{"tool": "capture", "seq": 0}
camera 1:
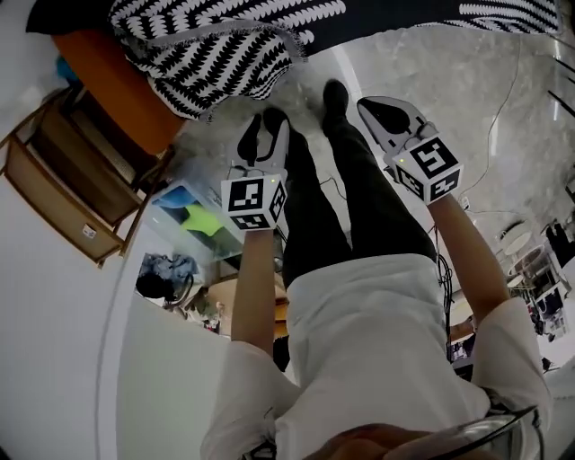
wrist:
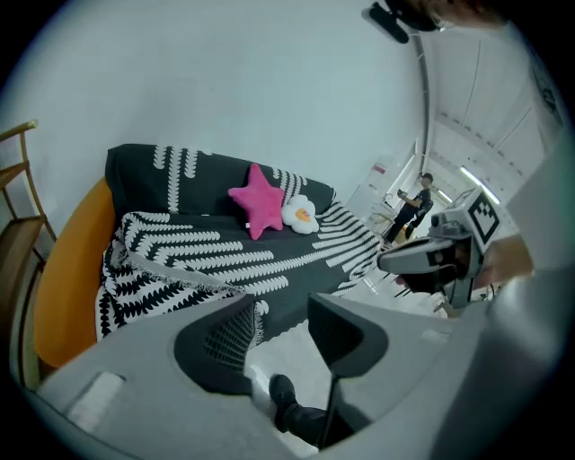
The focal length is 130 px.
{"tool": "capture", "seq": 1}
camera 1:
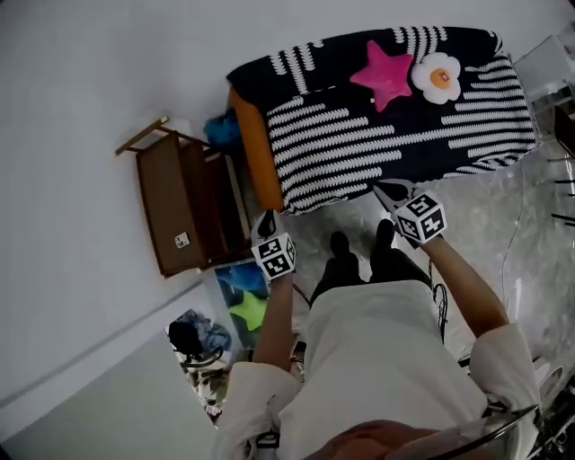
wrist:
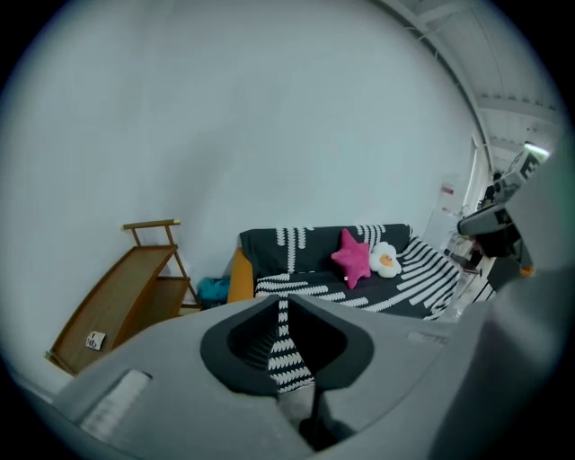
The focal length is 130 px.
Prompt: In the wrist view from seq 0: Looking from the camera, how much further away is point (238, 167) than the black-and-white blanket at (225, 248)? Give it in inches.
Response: ~4.3 in.

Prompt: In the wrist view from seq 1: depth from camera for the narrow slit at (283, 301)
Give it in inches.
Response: ~26.3 in.

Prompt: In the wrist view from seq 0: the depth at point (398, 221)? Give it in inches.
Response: ~86.7 in.

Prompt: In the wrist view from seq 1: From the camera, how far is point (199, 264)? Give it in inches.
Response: ~32.4 in.

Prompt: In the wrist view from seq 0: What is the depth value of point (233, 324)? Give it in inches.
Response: ~3.2 in.

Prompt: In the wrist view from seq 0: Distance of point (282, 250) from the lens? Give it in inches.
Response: ~25.9 in.

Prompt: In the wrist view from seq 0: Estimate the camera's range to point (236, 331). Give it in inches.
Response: ~3.3 in.

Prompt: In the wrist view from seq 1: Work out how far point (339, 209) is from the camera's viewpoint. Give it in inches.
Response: ~34.3 in.

